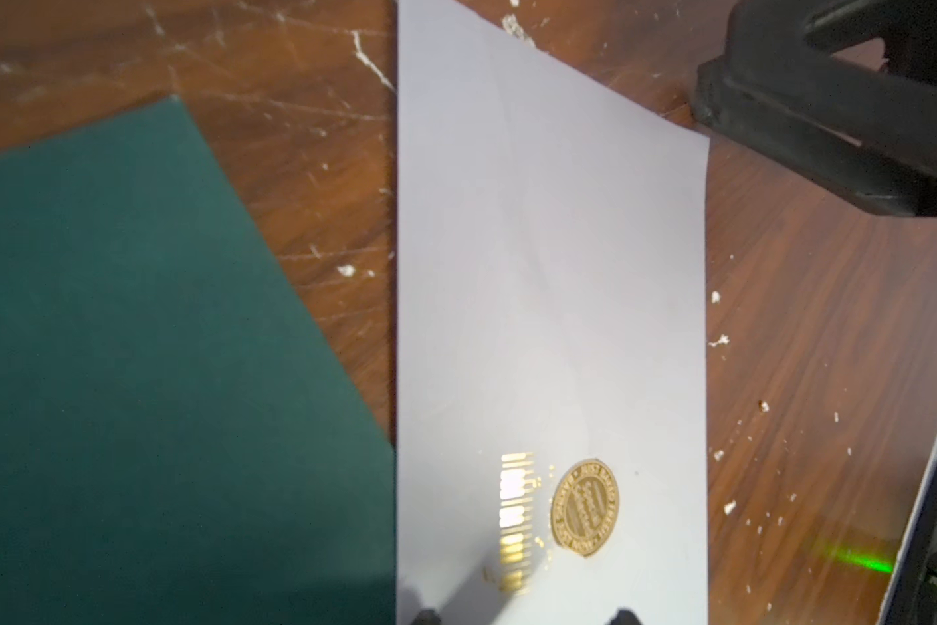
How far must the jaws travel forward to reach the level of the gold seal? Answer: 0.029 m.
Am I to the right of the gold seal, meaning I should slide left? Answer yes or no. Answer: No.
